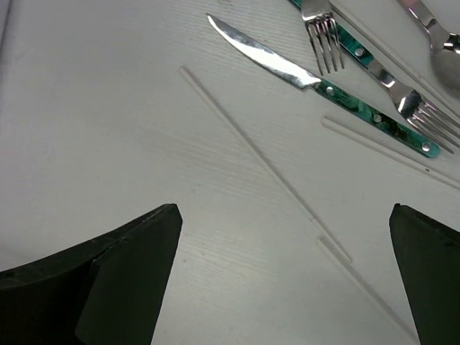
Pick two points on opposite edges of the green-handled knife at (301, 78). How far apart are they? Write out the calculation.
True size ≈ 22.0 cm
Opposite edges: (216, 30), (437, 155)
Size in the image = √((437 − 216)² + (155 − 30)²) = 254 px
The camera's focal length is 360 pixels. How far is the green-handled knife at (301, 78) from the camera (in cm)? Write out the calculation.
Depth = focal length × true size ÷ size in the image = 360 × 22.0 ÷ 254 = 31.2 cm
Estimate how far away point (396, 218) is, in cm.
14.2
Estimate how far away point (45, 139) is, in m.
0.353
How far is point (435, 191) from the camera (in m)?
0.295
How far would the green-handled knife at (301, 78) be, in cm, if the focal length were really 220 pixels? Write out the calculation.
Depth = focal length × true size ÷ size in the image = 220 × 22.0 ÷ 254 = 19.1 cm
